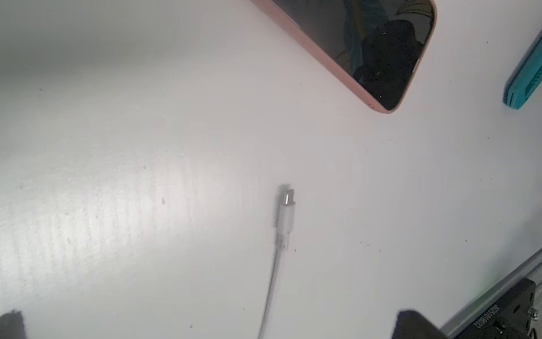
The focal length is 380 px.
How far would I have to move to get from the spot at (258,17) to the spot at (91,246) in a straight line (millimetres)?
about 124 mm

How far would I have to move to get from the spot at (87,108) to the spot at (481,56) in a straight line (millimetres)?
about 305 mm

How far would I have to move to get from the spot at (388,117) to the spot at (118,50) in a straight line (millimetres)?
about 186 mm

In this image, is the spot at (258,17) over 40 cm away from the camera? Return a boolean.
false

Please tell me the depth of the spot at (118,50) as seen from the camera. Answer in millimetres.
about 140 mm

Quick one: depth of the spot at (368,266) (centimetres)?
about 29.8 cm

